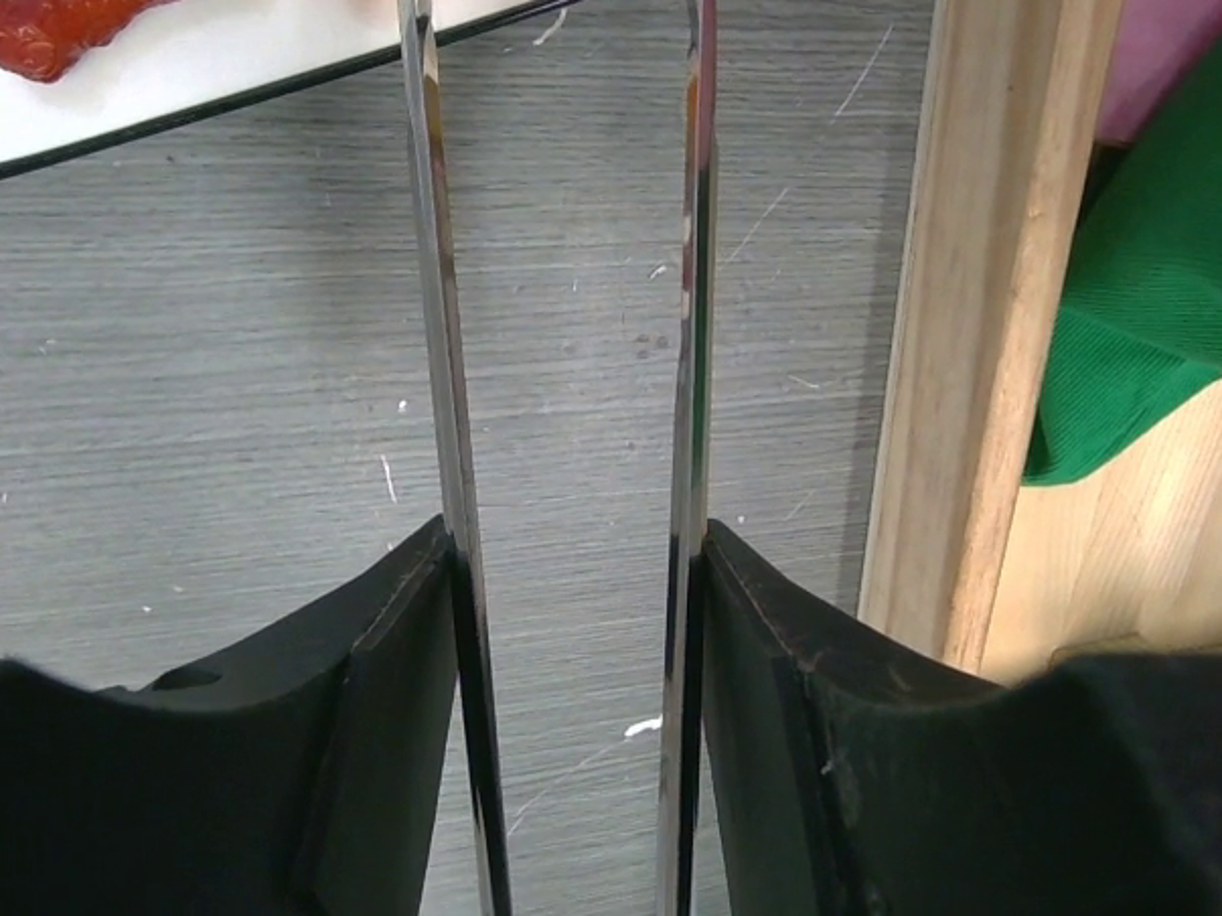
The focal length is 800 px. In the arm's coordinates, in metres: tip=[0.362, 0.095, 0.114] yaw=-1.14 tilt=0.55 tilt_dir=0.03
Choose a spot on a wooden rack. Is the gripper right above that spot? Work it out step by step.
Wooden rack: at (996, 248)
Going straight down, the gripper lands at: (503, 379)
Offset right in the picture ≈ 0.130 m
Offset up in the picture ≈ 0.041 m
Picture right, in the arm's axes = (cos(yaw), sin(yaw)) = (cos(-1.14), sin(-1.14)) = (0.418, -0.909)
Picture up, in the arm's axes = (-sin(yaw), cos(yaw)) = (0.909, 0.418)
Move = offset right * picture right + offset up * picture up = 0.130 * (0.418, -0.909) + 0.041 * (0.909, 0.418) = (0.092, -0.101) m
Target = tip + move = (0.362, 0.095) + (0.092, -0.101) = (0.454, -0.006) m
Distance to move = sqrt(0.092^2 + (-0.101)^2) = 0.137 m
Lined up (within 0.02 m)? 0.137 >= 0.02, so no
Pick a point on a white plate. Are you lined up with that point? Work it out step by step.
White plate: at (256, 55)
Going straight down, the gripper lands at: (503, 379)
Offset right in the picture ≈ -0.055 m
Offset up in the picture ≈ 0.088 m
Picture right, in the arm's axes = (cos(yaw), sin(yaw)) = (cos(-1.14), sin(-1.14)) = (0.418, -0.909)
Picture up, in the arm's axes = (-sin(yaw), cos(yaw)) = (0.909, 0.418)
Move = offset right * picture right + offset up * picture up = -0.055 * (0.418, -0.909) + 0.088 * (0.909, 0.418) = (0.057, 0.087) m
Target = tip + move = (0.362, 0.095) + (0.057, 0.087) = (0.419, 0.182) m
Distance to move = sqrt(0.057^2 + 0.087^2) = 0.104 m
Lined up (within 0.02 m)? 0.104 >= 0.02, so no
